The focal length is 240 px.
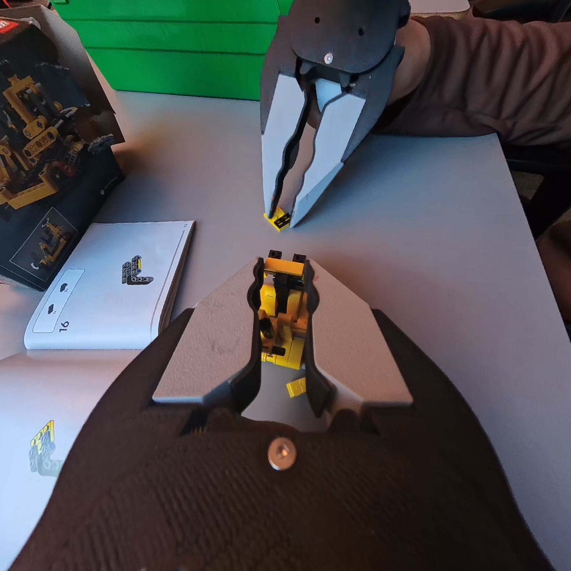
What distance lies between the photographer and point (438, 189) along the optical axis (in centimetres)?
22.8

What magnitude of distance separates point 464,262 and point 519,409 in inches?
4.04

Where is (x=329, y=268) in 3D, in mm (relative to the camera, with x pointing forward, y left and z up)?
(196, -36, 14)

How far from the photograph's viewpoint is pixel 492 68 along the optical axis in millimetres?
218

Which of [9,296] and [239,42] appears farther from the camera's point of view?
[239,42]

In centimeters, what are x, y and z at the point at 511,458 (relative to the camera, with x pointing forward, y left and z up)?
(13.3, -12.3, -9.4)

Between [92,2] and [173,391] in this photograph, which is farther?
[92,2]

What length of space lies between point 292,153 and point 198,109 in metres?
0.197

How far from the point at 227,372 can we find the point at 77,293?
0.612ft

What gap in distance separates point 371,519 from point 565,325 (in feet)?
0.770

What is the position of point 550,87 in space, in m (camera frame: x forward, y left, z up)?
(0.214, -0.234, 0.175)

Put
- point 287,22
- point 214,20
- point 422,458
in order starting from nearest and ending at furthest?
point 422,458 < point 287,22 < point 214,20

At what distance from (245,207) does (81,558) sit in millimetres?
227

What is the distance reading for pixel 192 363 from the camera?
7.3cm

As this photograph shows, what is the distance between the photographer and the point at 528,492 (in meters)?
0.126

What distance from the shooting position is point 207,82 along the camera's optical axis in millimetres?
315

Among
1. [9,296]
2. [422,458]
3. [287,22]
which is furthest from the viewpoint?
[9,296]

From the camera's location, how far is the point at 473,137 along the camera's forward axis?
0.852 feet

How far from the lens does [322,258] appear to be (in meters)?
0.201

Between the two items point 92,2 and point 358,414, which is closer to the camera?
point 358,414

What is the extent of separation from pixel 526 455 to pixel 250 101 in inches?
16.84

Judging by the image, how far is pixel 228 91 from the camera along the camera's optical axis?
31.9 centimetres

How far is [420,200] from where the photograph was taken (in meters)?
0.224
